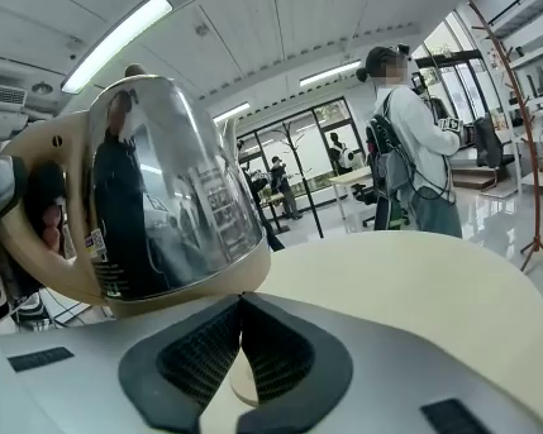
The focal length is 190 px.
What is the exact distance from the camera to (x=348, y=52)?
2612mm

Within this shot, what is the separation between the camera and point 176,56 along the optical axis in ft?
5.551

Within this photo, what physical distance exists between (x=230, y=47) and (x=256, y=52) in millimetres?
472

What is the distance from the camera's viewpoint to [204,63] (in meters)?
2.064

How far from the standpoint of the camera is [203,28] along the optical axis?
1438 mm

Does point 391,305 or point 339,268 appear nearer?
point 391,305

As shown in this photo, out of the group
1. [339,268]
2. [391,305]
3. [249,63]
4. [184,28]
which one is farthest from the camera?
[249,63]

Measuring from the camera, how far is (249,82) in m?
2.844

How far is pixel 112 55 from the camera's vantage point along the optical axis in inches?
35.09

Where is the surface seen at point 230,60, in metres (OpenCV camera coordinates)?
(-0.524, -2.274, 2.215)

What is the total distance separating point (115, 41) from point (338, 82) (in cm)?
504.9

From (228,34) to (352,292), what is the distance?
9.111 ft

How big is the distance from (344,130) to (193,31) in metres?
4.275

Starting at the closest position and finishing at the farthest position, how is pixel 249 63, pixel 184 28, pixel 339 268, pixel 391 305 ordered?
pixel 391 305 < pixel 339 268 < pixel 184 28 < pixel 249 63

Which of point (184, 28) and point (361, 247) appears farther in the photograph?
point (184, 28)

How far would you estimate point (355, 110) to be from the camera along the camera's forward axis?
4465mm

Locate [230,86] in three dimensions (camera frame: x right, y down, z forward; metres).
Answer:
(-0.661, -2.300, 2.878)

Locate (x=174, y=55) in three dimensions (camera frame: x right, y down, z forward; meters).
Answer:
(-1.118, -1.955, 1.651)

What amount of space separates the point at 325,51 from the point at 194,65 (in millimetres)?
2214

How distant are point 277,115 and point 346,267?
4839mm

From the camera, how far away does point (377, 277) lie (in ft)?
1.828

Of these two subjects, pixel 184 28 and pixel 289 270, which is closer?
pixel 289 270

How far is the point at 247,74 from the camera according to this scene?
9.006ft
